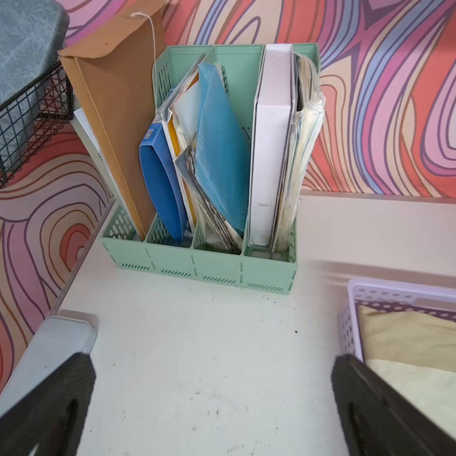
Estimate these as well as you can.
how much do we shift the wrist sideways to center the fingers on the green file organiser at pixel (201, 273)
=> left 1.6 centimeters
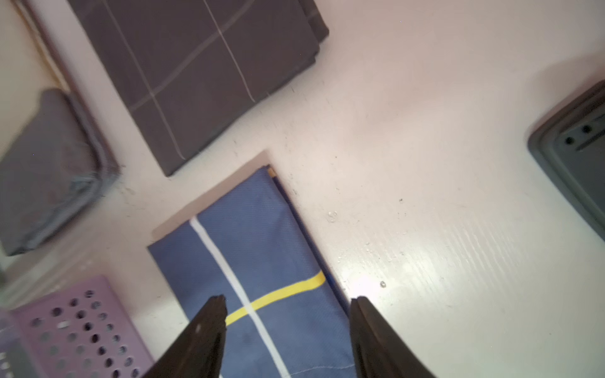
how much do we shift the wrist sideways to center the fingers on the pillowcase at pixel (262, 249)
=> left 3.5 centimeters
